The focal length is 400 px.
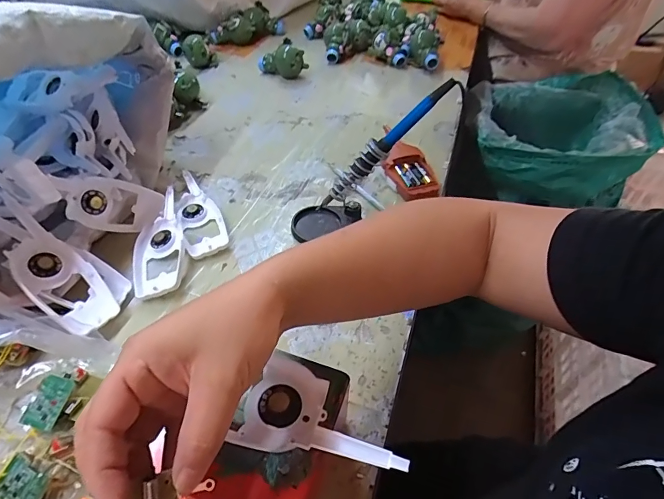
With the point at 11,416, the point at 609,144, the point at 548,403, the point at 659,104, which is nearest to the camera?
the point at 11,416

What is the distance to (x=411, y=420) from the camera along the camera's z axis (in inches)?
52.36

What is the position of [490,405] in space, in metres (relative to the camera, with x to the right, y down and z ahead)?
(0.501, 0.491, 1.274)

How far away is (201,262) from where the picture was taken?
0.482m

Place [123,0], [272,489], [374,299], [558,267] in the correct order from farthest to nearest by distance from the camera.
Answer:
[123,0], [374,299], [558,267], [272,489]

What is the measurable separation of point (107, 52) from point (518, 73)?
0.913m

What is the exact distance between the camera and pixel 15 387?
0.378 metres

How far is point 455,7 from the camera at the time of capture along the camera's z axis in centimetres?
106.9

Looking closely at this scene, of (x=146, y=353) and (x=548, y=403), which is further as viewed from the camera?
(x=548, y=403)

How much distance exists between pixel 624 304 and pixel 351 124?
1.803 feet

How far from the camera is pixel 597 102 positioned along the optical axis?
2.989ft

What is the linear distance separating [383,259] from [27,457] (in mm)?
323

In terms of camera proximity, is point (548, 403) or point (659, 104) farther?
point (659, 104)

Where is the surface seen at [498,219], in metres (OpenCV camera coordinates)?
(0.129, -0.024, 0.314)

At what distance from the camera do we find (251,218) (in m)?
0.539

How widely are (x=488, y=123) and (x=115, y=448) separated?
80.0 cm

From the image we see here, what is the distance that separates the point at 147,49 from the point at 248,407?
0.476m

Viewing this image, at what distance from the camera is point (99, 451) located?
0.590ft

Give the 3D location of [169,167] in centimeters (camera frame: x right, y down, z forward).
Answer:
(-24.9, -12.5, 61.8)

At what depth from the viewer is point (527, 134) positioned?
3.192 feet

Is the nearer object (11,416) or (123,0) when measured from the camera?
(11,416)

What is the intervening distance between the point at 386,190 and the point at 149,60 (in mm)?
363

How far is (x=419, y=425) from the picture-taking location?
52.42 inches
